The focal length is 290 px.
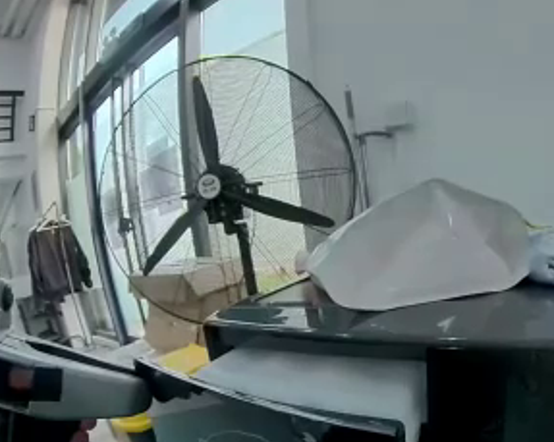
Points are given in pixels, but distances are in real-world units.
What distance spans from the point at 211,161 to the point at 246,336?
0.712 meters

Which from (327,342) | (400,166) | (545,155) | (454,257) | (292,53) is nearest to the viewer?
(327,342)

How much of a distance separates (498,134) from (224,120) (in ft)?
2.546

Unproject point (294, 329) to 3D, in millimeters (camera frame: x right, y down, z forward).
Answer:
(9, 65, 172)

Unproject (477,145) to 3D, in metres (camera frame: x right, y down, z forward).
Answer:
(0.528, -0.241, 0.698)

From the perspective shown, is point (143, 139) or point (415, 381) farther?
point (143, 139)

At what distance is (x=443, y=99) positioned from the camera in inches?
29.73

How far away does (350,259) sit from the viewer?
187 mm

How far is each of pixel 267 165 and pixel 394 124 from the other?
0.400 meters

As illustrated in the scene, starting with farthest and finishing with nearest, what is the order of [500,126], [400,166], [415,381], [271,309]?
[400,166]
[500,126]
[271,309]
[415,381]

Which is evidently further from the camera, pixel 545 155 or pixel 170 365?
pixel 170 365

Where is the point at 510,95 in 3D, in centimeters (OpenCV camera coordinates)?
(59.1, -39.0, 63.9)

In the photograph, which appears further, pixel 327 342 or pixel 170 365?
pixel 170 365

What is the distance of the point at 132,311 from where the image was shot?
2531 millimetres

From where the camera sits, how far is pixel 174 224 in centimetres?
87.4

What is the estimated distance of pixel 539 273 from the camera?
0.545 feet

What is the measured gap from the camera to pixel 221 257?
1362 millimetres

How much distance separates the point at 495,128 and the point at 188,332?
1330 mm

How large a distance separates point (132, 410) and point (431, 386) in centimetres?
18.6

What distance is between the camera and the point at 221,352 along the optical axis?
0.815ft

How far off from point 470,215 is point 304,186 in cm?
68.8

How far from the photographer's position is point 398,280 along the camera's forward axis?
0.183 meters

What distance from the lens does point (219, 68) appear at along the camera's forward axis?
88.4 cm
